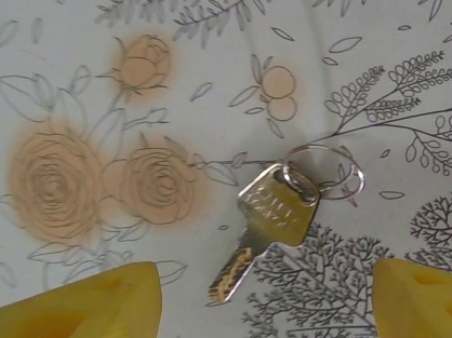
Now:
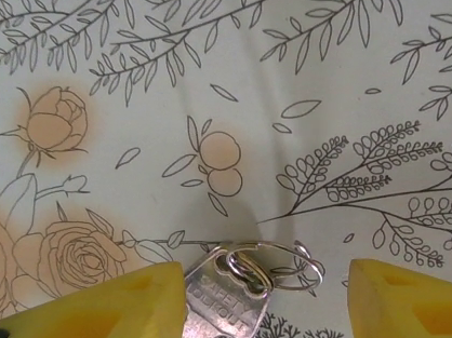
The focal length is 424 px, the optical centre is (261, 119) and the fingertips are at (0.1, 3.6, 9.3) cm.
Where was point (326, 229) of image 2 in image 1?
[365, 146]
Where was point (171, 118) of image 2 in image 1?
[238, 57]
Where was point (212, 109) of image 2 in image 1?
[273, 48]
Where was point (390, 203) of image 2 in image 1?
[420, 121]
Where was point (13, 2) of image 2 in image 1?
out of view
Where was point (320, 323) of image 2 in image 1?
[360, 231]
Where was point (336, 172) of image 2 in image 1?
[375, 96]
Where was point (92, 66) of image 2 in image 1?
[176, 17]
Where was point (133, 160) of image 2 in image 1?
[206, 93]
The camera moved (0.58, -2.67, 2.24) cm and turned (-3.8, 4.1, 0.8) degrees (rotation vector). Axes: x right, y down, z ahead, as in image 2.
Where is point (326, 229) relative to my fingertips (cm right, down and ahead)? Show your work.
Same point in image 1: (365, 146)
Lens distortion: small
Without the rotation = (365, 146) rotated by (3.8, -4.1, -0.8) degrees = (333, 116)
Parallax in y = 116 − 229 = -113 px
Pixels from centre = 116 − 119 = -3 px
Depth = (focal length × move down − pixels from centre × move ahead) / parallax = (424 × (-2.67) − (-3) × 2.24) / (-113) = (-1132.08 − (-6.72)) / (-113) = -1125.36 / (-113) = 10.0 cm
Right of the camera = (x − centre x) × depth / focal length = (326 − 261) × 10.0 / 424 = 1.5 cm
Down from the camera = (y − centre y) × depth / focal length = (229 − 119) × 10.0 / 424 = 2.6 cm
Offset = (right, down, depth) − fingertips = (1.5, 2.6, 10.0) − (0.1, 3.6, 9.3) = (1.4, -1.0, 0.7) cm
Between the fingers? maybe
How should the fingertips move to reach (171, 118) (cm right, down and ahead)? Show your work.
Same point in image 1: (238, 57)
Lens distortion: small
Without the rotation = (238, 57) rotated by (3.8, -4.1, -0.8) degrees = (206, 28)
Parallax in y = 28 − 118 = -90 px
Pixels from centre = 28 − 119 = -91 px
Depth = (focal length × move down − pixels from centre × move ahead) / parallax = (424 × (-2.67) − (-91) × 2.24) / (-90) = (-1132.08 − (-203.84)) / (-90) = -928.24 / (-90) = 10.3 cm
Right of the camera = (x − centre x) × depth / focal length = (171 − 261) × 10.3 / 424 = -2.2 cm
Down from the camera = (y − centre y) × depth / focal length = (118 − 119) × 10.3 / 424 = 0.0 cm
Offset = (right, down, depth) − fingertips = (-2.2, 0.0, 10.3) − (0.1, 3.6, 9.3) = (-2.3, -3.6, 1.0) cm
Between the fingers? no
